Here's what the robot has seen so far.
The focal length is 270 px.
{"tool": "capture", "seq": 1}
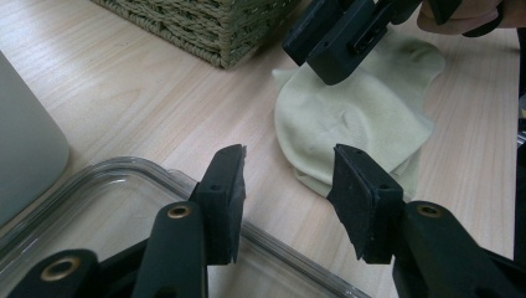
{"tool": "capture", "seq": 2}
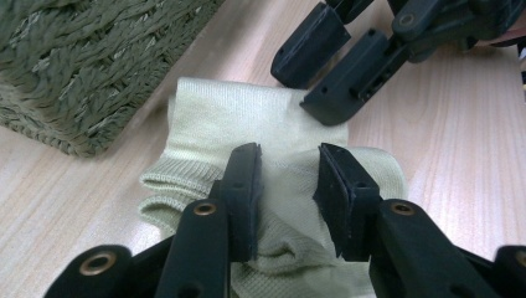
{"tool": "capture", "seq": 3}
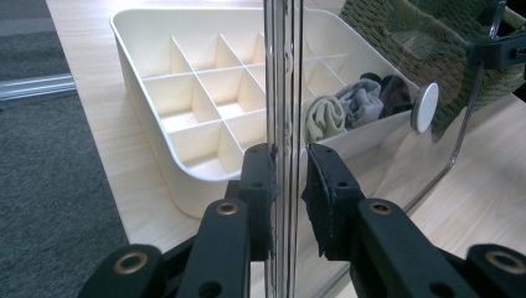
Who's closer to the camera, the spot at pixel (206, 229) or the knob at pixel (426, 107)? spot at pixel (206, 229)
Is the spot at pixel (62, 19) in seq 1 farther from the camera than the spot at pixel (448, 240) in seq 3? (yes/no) no
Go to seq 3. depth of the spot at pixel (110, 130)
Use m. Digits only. 0.253
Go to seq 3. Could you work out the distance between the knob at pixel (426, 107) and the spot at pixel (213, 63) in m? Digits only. 0.252
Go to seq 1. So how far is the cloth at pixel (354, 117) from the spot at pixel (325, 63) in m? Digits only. 0.036
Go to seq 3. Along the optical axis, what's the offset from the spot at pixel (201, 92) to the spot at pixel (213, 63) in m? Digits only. 0.084
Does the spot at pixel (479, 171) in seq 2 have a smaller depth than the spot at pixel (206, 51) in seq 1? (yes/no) yes
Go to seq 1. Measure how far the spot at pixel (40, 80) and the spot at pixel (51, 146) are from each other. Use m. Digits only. 0.074
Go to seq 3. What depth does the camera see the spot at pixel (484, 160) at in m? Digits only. 0.404
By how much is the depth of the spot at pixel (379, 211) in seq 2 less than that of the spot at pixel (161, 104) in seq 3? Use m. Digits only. 0.200
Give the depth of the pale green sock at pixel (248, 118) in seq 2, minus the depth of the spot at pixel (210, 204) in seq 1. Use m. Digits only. 0.033
